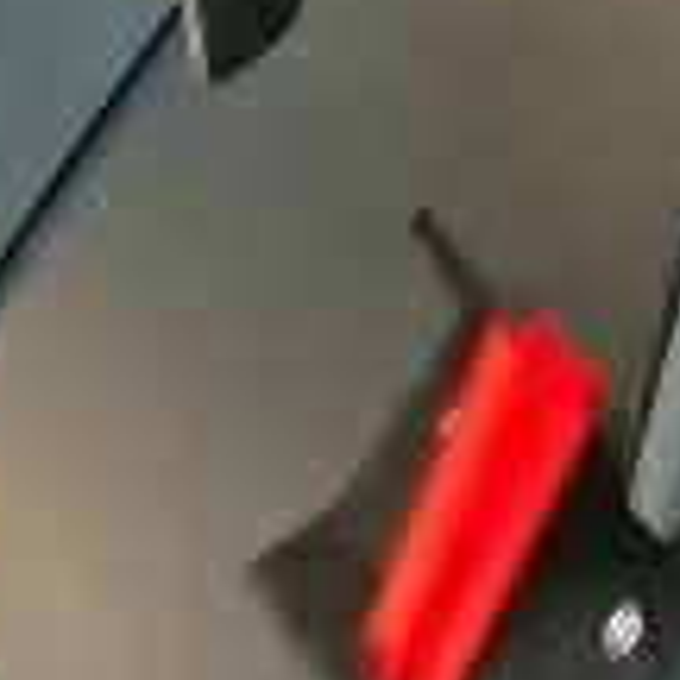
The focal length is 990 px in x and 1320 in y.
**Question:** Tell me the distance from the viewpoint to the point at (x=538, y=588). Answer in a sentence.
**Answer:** I'd estimate 322 millimetres.

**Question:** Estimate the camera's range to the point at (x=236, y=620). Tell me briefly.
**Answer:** Roughly 366 millimetres.

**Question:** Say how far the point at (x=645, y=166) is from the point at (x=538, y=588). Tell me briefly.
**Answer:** About 118 millimetres apart.

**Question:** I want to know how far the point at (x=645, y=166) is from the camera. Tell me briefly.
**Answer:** Roughly 345 millimetres.

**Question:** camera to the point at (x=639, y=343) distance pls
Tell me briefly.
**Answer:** 334 millimetres.

